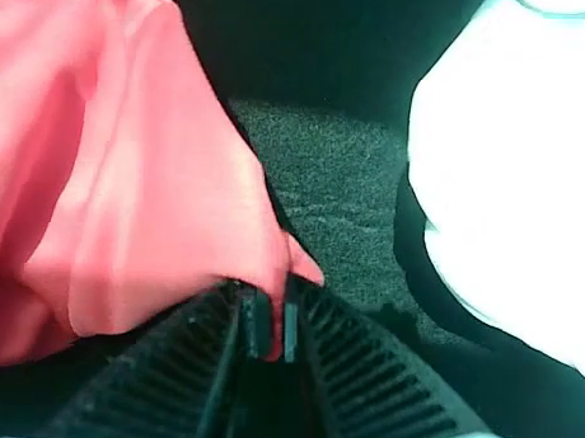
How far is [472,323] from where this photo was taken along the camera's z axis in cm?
24.7

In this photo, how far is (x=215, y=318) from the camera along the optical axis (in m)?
0.118

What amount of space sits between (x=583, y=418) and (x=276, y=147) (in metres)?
0.177

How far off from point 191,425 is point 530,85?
114 mm

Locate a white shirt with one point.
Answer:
[566,178]

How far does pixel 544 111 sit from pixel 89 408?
0.123 meters

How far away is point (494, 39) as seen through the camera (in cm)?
14.5

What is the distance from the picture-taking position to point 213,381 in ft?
0.325

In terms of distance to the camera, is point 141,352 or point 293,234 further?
point 293,234

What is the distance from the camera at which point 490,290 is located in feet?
0.512

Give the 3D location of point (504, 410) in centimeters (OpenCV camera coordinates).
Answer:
(9.2, 8.4, 25.7)

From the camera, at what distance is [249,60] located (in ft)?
0.716

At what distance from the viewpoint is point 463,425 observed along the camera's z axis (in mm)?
86

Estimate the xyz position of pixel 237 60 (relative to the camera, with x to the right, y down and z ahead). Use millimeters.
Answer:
(-21, -61, 218)

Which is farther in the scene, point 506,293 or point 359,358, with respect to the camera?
point 506,293

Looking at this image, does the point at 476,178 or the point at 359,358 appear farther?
the point at 476,178

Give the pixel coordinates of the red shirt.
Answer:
(59, 178)

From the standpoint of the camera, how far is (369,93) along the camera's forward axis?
0.722 feet
